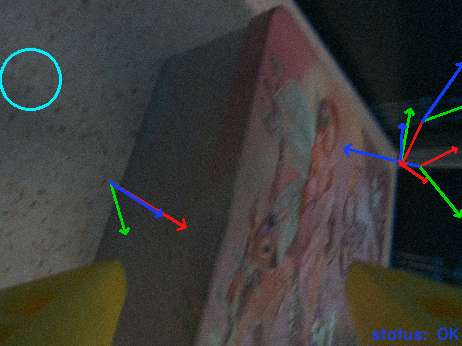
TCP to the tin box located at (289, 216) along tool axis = 4.6cm.
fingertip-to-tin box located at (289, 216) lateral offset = Right by 2.6cm.
